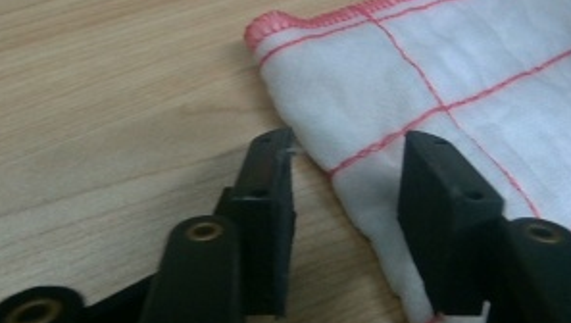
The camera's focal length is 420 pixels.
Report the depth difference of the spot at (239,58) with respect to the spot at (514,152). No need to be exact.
23 millimeters
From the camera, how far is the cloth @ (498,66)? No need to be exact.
125 millimeters
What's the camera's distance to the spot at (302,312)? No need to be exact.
101 millimeters
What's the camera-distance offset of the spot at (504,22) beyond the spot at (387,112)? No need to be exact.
31 millimeters
